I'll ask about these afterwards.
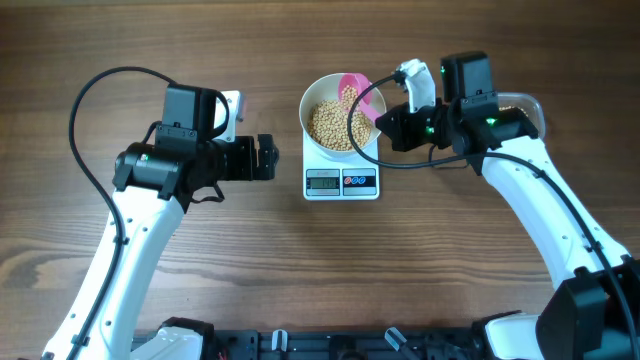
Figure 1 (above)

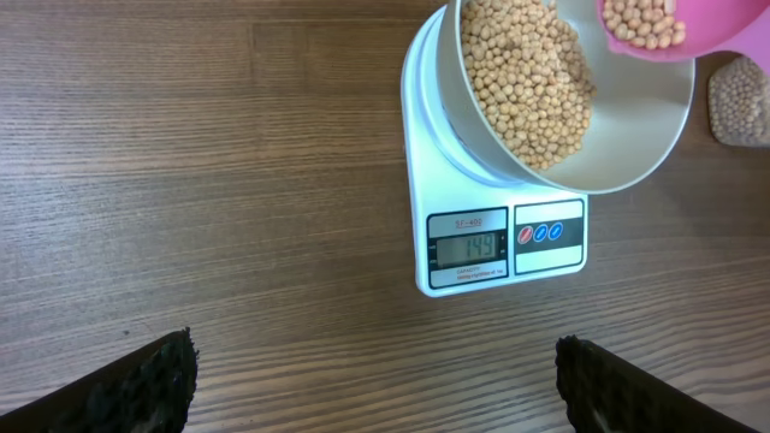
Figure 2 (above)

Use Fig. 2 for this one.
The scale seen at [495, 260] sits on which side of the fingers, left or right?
right
